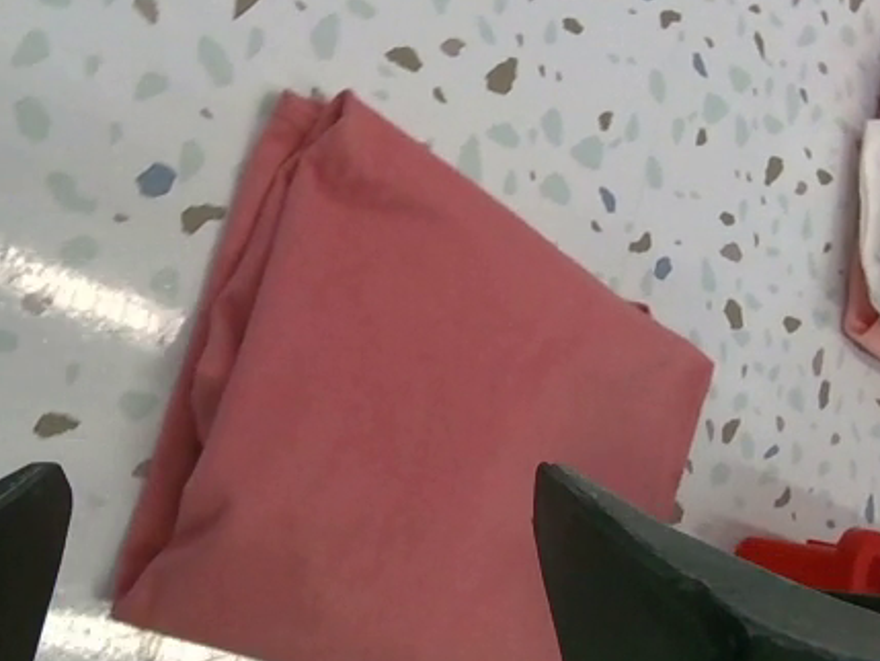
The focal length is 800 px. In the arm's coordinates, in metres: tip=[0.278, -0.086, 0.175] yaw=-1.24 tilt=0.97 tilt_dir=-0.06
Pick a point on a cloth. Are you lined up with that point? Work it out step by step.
Cloth: pixel (398, 347)
Where the gripper would land if lowered vertically: (91, 425)
Error right in the picture ≈ 0.130 m
Error up in the picture ≈ 0.030 m
Picture right, in the arm's axes = (cos(yaw), sin(yaw)) = (cos(-1.24), sin(-1.24)) = (0.325, -0.946)
Picture up, in the arm's axes = (-sin(yaw), cos(yaw)) = (0.946, 0.325)
Move = error right · picture right + error up · picture up = 0.130 · (0.325, -0.946) + 0.030 · (0.946, 0.325) = (0.071, -0.113) m
Goal = tip + move = (0.278, -0.086) + (0.071, -0.113) = (0.349, -0.199) m
Length of the move = √(0.071² + (-0.113)²) = 0.133 m
Lined up (within 0.02 m)? 0.133 ≥ 0.02, so no
